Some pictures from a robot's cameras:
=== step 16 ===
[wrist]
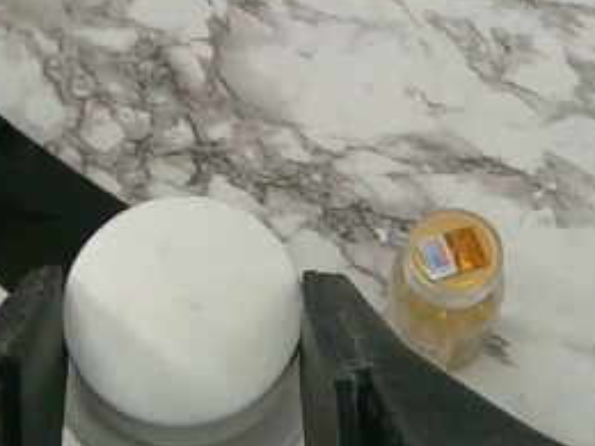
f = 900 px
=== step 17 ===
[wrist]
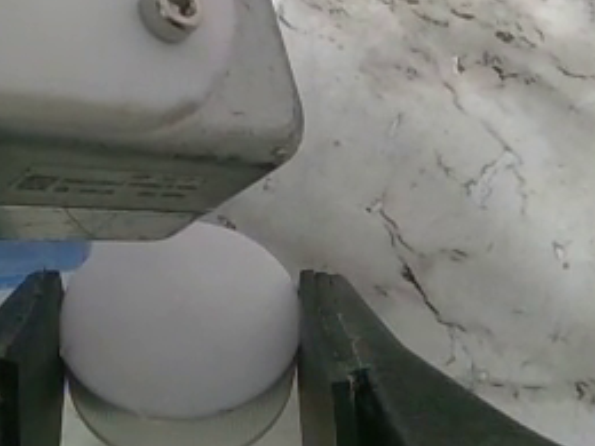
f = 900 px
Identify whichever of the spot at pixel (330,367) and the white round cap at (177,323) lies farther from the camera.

white round cap at (177,323)

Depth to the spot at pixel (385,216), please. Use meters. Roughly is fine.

0.18

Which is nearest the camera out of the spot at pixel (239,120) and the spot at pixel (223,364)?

spot at pixel (239,120)

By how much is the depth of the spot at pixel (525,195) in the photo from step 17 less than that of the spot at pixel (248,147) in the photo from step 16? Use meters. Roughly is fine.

0.34

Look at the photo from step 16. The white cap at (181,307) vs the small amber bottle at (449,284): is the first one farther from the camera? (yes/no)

no

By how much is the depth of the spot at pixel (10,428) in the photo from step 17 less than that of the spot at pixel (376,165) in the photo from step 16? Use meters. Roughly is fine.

0.41

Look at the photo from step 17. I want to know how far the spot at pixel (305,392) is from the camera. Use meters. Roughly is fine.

0.12

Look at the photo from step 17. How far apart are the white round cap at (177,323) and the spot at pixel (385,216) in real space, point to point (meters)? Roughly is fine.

0.06

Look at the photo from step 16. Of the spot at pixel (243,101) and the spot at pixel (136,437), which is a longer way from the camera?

spot at pixel (243,101)

